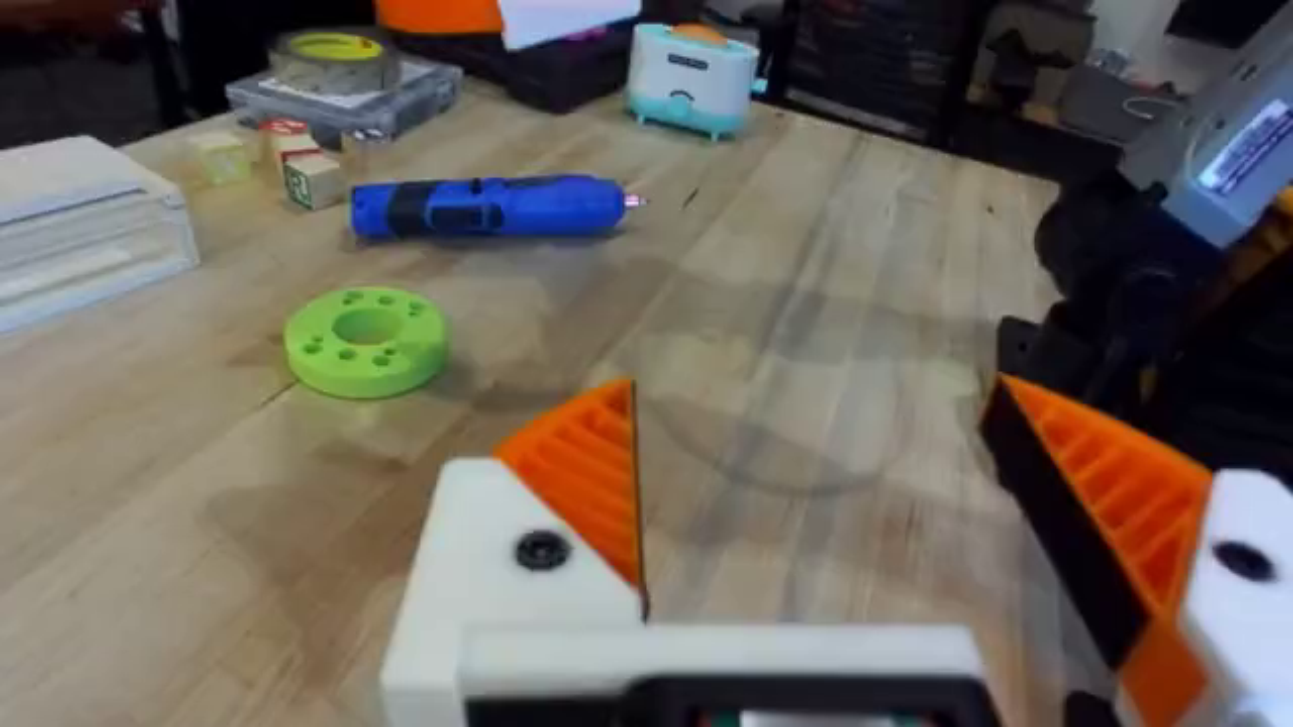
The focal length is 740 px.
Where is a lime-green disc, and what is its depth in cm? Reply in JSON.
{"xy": [366, 336], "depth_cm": 43.7}
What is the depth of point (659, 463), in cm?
39.8
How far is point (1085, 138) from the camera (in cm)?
175.0
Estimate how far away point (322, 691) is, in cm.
27.5
